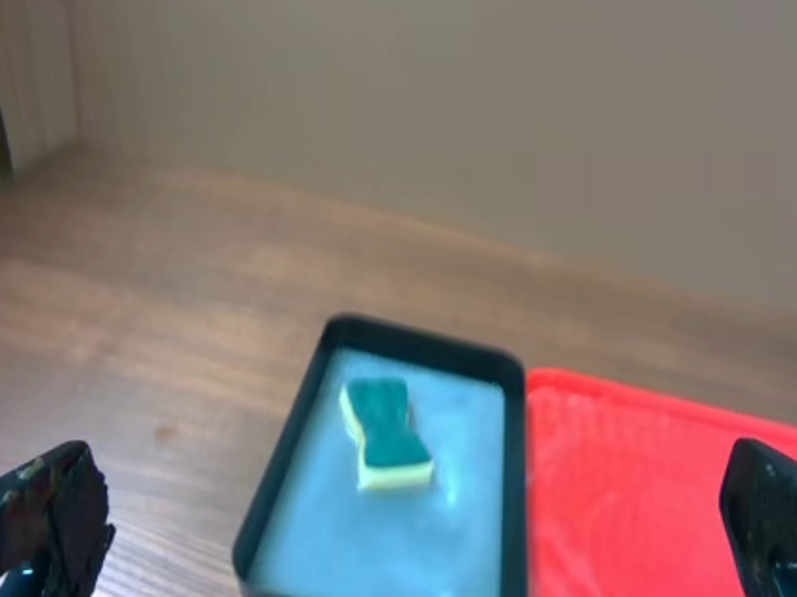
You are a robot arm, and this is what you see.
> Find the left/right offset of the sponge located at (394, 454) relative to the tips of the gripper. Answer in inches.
0.6 in left
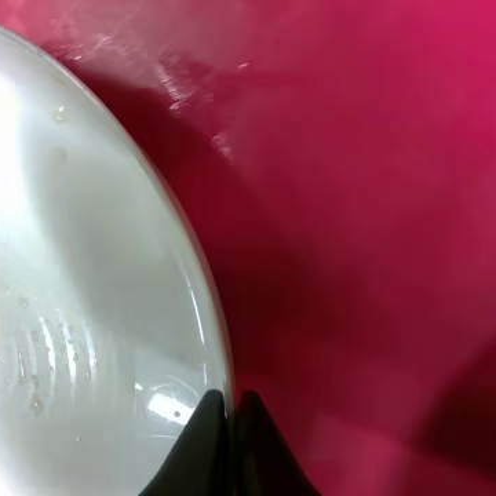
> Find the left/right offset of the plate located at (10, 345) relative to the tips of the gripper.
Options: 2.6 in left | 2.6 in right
2.6 in left
